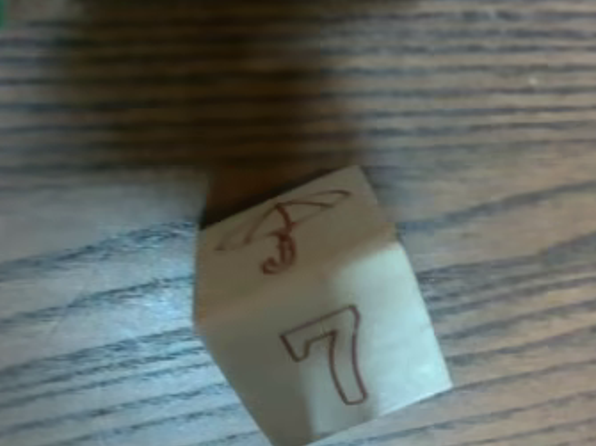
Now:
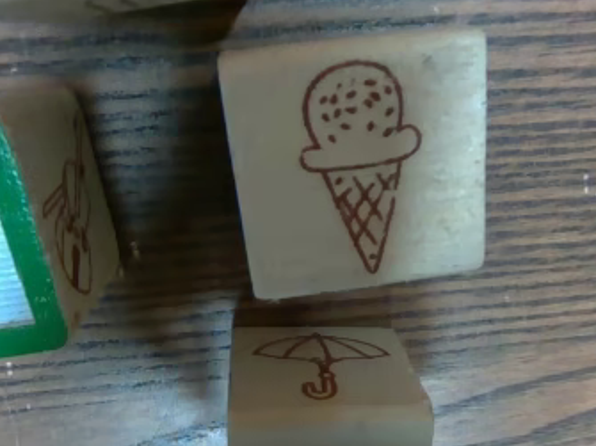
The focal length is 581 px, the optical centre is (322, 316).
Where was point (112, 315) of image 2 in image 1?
[66, 68]
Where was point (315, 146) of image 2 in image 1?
moved
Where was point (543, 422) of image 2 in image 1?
[553, 240]
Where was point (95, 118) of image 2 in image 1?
out of view
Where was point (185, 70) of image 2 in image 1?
out of view
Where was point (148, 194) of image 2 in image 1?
out of view
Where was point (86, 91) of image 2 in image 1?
out of view
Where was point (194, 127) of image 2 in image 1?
out of view
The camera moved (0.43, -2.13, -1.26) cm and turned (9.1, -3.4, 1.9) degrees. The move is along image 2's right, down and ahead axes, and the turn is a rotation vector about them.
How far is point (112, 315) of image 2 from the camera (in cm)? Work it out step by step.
In image 1: (66, 68)
Lens distortion: small
Corrected for the turn = (66, 68) rotated by (-9.1, 3.4, -1.9) degrees = (112, 183)
Shift in y = 183 − 315 = -132 px
Pixels from centre = 183 − 316 = -133 px
Depth = (focal length × move down − pixels from centre × move ahead) ÷ shift = (581 × (-2.13) − (-133) × (-1.26)) ÷ (-132) = (-1237.53 − 167.58) ÷ (-132) = -1405.11 ÷ (-132) = 10.6 cm
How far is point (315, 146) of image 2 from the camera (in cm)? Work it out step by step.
In image 1: it moved, so can't triangulate
Estimated depth ≈ 6.6 cm
